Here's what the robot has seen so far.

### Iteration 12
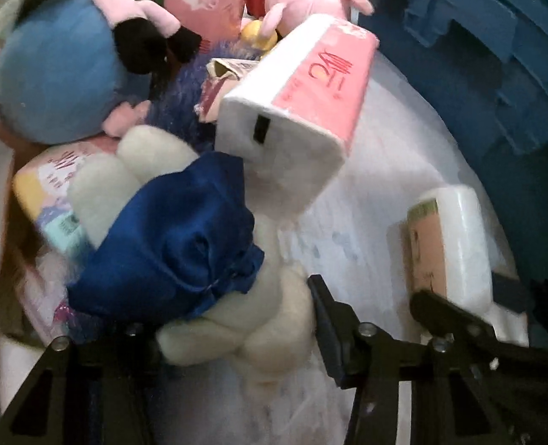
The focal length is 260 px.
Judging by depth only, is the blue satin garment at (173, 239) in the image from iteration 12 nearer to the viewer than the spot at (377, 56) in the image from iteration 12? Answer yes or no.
Yes
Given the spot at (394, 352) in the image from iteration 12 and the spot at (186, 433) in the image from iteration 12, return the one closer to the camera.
The spot at (394, 352) in the image from iteration 12

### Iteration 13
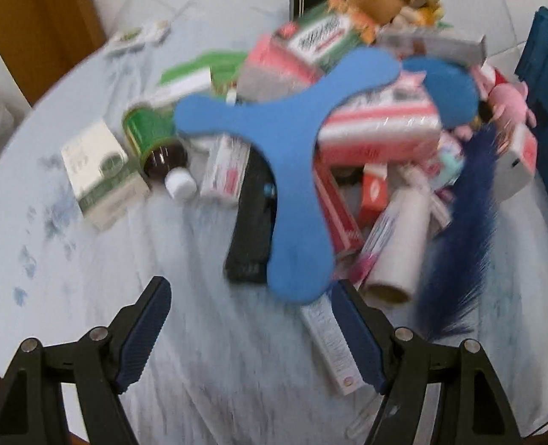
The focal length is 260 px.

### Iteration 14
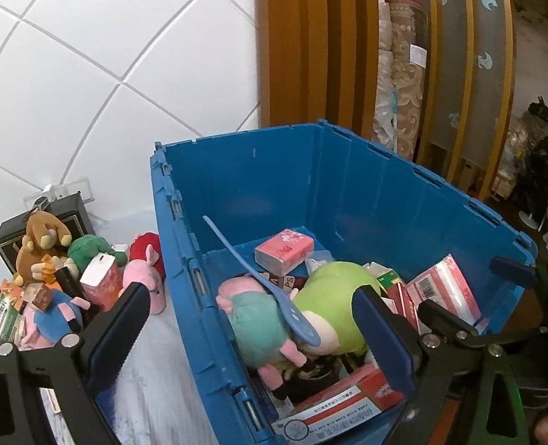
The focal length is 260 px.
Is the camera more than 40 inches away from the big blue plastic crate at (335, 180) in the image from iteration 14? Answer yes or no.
No
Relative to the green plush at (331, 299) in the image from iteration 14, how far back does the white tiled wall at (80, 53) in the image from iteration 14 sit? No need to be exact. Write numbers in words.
Five inches
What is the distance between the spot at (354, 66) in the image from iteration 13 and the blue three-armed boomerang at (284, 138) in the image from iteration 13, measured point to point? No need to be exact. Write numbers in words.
Four inches
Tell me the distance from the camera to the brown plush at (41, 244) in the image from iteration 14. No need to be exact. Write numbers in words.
Fourteen inches
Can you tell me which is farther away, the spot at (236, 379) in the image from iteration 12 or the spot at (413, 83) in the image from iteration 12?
The spot at (413, 83) in the image from iteration 12
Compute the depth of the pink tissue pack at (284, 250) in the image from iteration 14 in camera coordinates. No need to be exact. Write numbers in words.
Twenty-three inches
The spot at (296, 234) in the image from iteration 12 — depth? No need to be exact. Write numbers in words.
Six inches
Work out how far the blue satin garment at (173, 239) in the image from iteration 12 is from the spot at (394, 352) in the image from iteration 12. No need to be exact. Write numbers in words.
Three inches
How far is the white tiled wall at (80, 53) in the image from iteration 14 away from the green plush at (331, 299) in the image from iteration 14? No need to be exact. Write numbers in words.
Thirty-two inches
